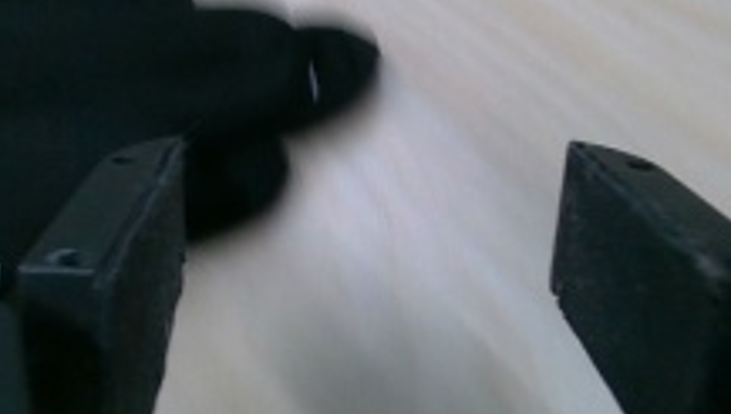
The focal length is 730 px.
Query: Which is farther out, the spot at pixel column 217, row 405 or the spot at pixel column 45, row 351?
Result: the spot at pixel column 217, row 405
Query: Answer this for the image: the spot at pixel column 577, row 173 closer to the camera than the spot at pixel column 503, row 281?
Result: yes
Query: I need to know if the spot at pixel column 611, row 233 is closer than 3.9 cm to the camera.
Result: no
